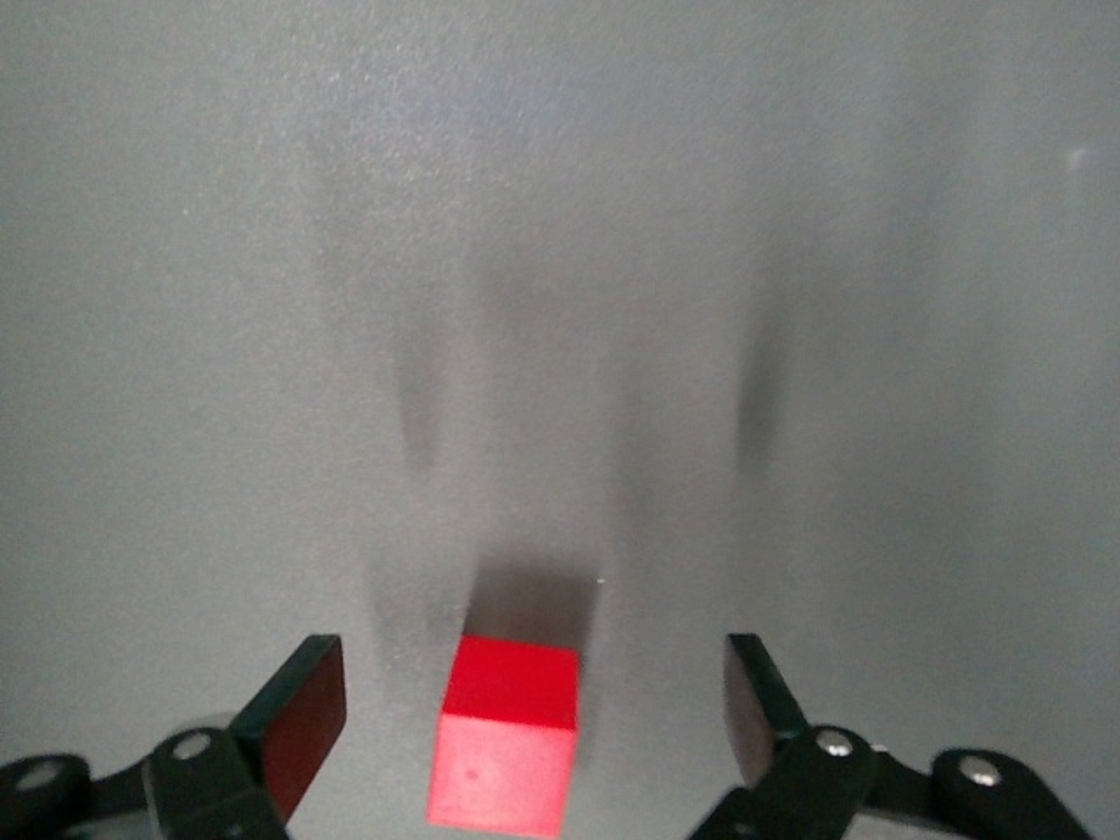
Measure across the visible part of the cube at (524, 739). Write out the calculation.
True size ≈ 3.4 cm
Edges: (437, 727), (574, 746)
Size in pixels = √((574 - 437)² + (746 - 727)²) = 138 px
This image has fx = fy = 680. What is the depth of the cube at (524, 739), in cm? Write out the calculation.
Distance from the camera = focal length × true size / size in pixels = 680 × 3.4 / 138 = 16.8 cm
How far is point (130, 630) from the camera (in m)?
0.193
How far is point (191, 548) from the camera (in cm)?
18.6
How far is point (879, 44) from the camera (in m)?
0.154
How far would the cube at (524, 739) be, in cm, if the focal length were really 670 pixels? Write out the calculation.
Distance from the camera = focal length × true size / size in pixels = 670 × 3.4 / 138 = 16.5 cm
